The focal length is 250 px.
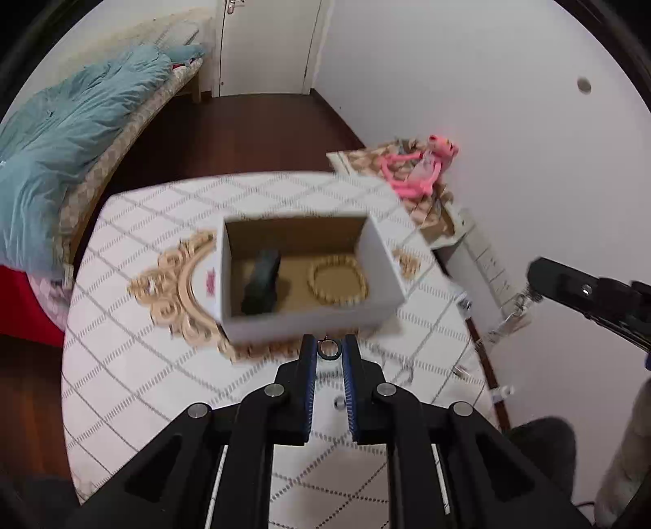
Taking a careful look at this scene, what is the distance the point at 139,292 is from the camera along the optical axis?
255 mm

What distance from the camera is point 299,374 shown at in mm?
92

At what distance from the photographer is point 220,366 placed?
0.778 ft

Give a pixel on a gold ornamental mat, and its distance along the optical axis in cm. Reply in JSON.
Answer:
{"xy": [179, 281], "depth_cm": 27.8}

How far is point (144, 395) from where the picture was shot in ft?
0.639

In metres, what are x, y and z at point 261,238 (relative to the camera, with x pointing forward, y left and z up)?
(0.293, 0.080, 0.046)

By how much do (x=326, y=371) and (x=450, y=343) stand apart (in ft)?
0.576

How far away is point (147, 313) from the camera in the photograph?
0.245 metres

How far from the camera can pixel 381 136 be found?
1.148m

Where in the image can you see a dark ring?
(328, 350)

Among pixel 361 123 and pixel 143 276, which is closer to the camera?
pixel 143 276

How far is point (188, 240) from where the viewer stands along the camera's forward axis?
12.34 inches

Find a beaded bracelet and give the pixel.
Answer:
[338,280]

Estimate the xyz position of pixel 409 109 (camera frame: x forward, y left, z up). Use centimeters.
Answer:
(89.0, -36.7, 74.5)

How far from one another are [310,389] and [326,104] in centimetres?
221.4

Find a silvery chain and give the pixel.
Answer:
(513, 313)

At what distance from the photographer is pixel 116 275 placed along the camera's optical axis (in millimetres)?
257

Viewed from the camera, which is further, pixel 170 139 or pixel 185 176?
pixel 170 139

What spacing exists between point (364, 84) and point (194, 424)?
1653 mm

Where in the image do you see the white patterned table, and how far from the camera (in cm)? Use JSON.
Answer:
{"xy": [134, 366], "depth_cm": 20.7}

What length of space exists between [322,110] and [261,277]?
2.092 metres

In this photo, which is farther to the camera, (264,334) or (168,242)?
(168,242)

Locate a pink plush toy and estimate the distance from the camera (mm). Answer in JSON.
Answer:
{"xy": [419, 167], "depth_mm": 796}
